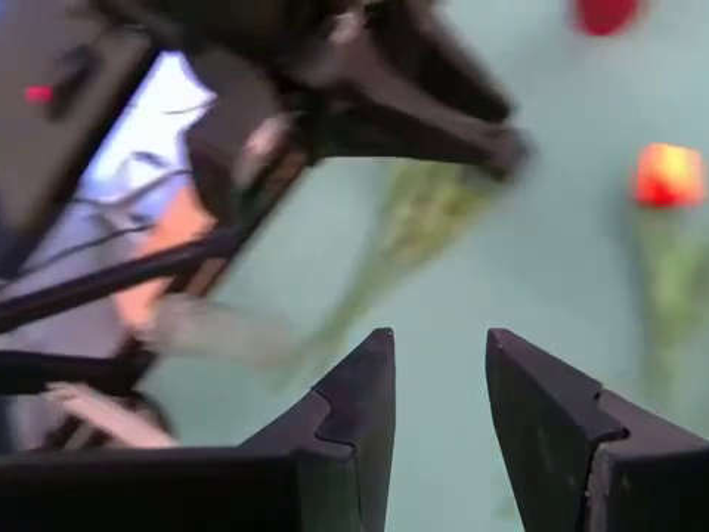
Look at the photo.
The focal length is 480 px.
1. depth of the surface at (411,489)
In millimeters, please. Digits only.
381
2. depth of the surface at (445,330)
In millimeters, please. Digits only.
397
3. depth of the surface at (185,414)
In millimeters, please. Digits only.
546
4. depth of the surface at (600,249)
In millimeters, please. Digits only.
341
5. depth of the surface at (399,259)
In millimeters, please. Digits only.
438
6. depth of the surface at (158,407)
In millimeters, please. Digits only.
572
